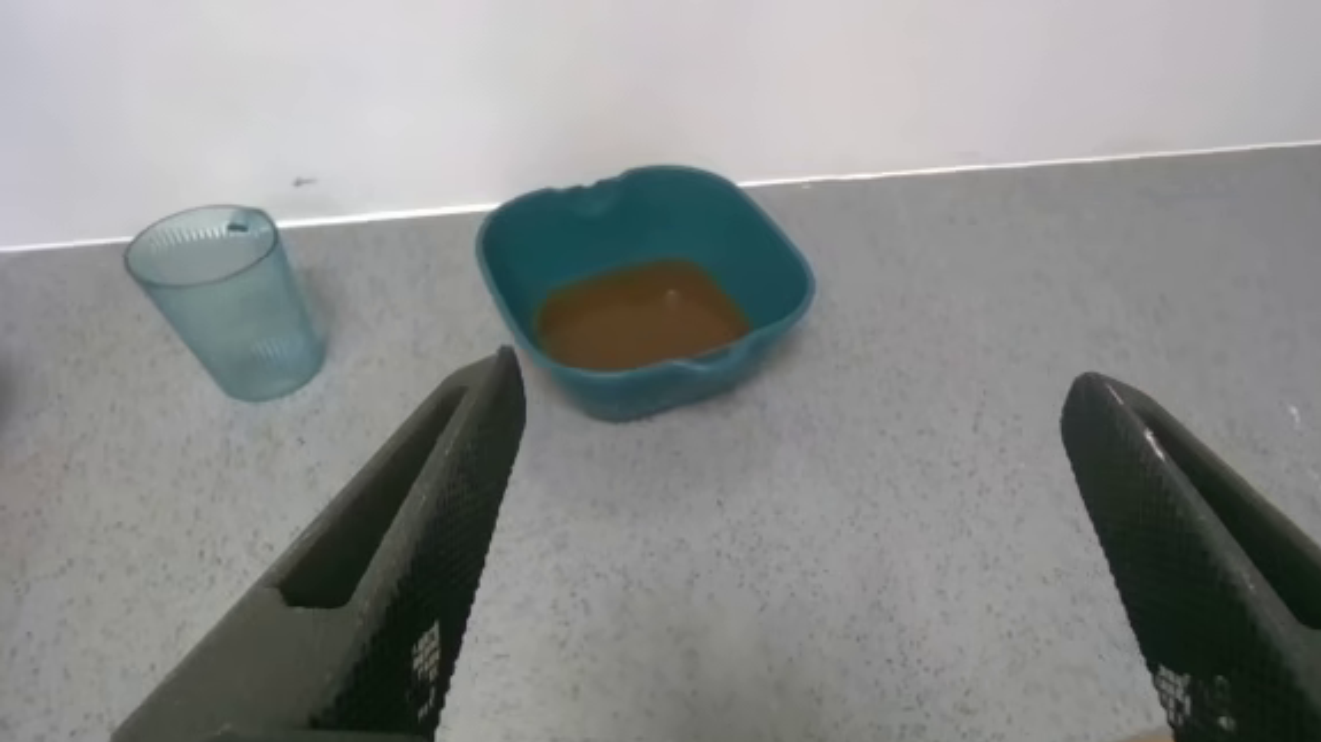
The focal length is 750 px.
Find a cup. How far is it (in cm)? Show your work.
Position in the image: (226, 299)
Opposite edges: (184, 339), (288, 256)
Apparent span = √((288 - 184)² + (339 - 256)²) = 133 px
Physical span ≈ 8.1 cm
Distance from the camera = focal length · physical span / apparent span = 750 · 8.1 / 133 = 45.7 cm
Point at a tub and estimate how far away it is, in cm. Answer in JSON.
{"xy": [770, 263], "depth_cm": 55.6}
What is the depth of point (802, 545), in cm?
47.1
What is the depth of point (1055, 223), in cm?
72.6
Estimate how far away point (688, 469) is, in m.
0.51
